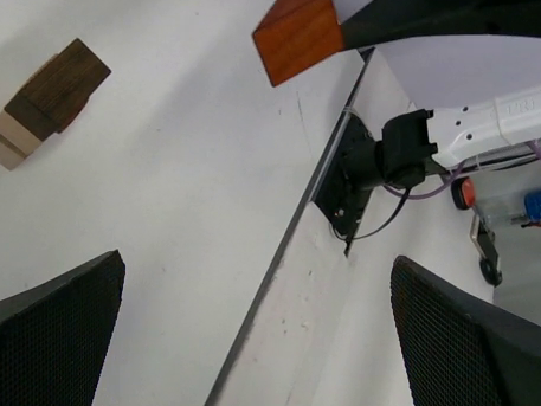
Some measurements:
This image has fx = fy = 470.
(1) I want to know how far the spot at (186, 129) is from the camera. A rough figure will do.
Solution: 19 in
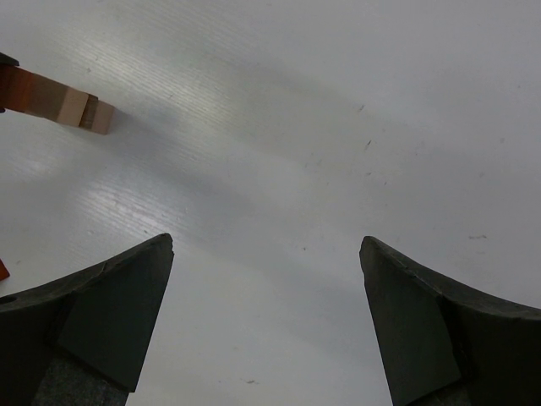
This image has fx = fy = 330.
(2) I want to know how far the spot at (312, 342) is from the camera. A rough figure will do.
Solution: 14 in
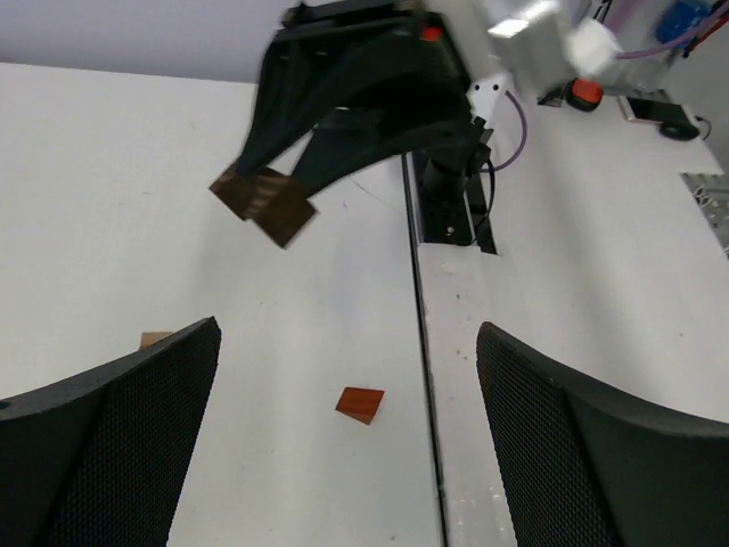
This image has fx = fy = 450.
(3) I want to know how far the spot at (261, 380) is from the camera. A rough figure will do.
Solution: 20 in
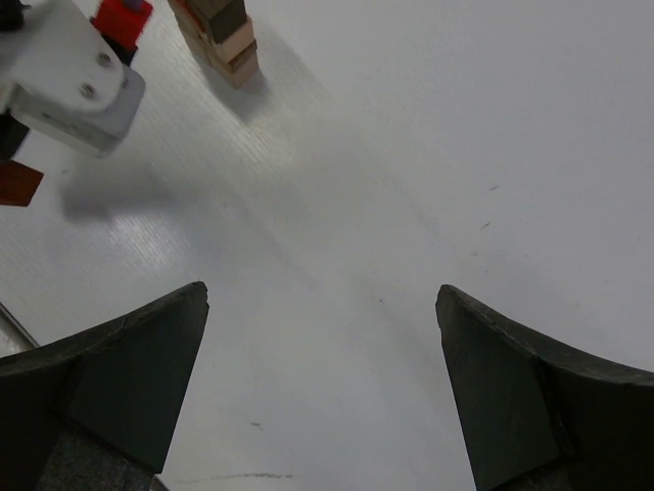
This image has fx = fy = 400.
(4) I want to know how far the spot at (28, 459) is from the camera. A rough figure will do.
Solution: 3 in
